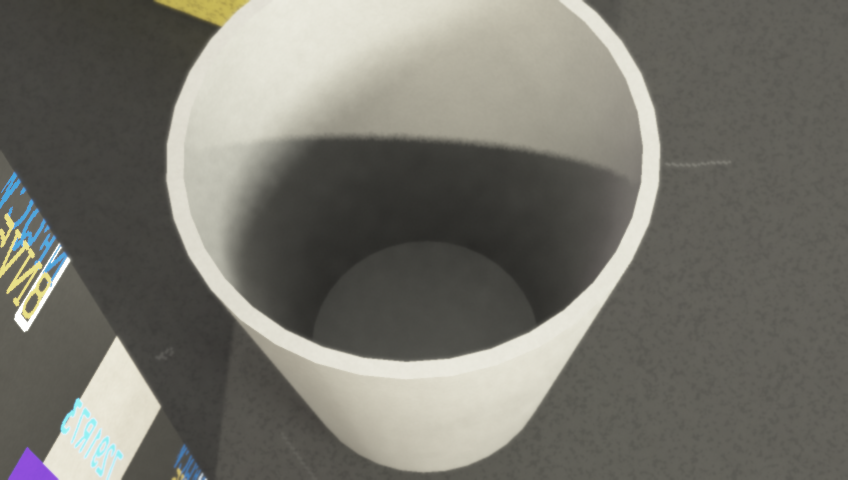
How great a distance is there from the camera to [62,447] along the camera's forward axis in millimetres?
231

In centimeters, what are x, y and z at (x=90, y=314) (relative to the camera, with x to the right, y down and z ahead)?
(-5.3, 1.2, 22.1)

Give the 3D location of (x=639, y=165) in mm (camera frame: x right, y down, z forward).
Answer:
(38, -13, 246)

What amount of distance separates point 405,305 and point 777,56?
123 millimetres

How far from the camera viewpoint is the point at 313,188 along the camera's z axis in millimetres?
310

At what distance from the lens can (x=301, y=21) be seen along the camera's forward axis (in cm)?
26.9

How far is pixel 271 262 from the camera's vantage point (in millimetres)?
302

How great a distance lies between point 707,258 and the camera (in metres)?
0.349

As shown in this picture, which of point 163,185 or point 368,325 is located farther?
point 163,185

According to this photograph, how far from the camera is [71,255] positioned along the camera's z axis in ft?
1.159

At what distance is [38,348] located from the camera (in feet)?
0.682

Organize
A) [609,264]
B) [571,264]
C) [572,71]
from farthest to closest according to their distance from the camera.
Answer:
[571,264] > [572,71] > [609,264]

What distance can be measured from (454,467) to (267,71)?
0.356 ft

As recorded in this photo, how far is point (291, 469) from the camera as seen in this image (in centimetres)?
32.8

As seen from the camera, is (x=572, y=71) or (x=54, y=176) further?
(x=54, y=176)

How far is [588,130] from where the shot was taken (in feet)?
0.898

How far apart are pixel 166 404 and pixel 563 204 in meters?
0.110

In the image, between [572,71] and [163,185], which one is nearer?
[572,71]

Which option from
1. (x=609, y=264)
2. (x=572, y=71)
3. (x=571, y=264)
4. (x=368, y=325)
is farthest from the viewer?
(x=368, y=325)

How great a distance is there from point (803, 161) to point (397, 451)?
13.6cm

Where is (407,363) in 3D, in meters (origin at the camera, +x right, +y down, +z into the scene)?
(-0.003, 0.020, 0.229)

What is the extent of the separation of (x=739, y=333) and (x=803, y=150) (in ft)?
0.180

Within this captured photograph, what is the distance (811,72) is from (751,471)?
11.2cm
